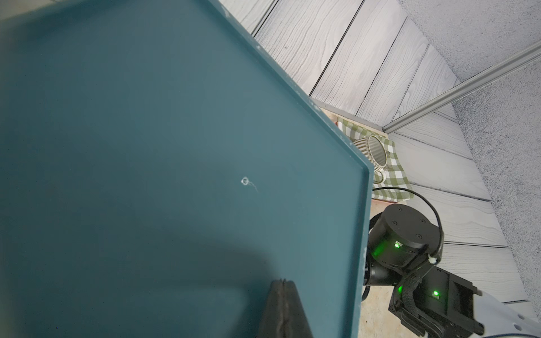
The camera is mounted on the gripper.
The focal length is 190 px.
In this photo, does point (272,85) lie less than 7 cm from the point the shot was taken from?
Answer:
No
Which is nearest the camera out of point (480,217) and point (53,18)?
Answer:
Point (53,18)
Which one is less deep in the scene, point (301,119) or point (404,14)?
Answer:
Point (301,119)
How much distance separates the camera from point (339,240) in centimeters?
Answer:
14.0 cm
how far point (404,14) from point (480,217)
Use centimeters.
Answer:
60.3 cm
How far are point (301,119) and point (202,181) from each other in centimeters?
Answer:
9.4 cm
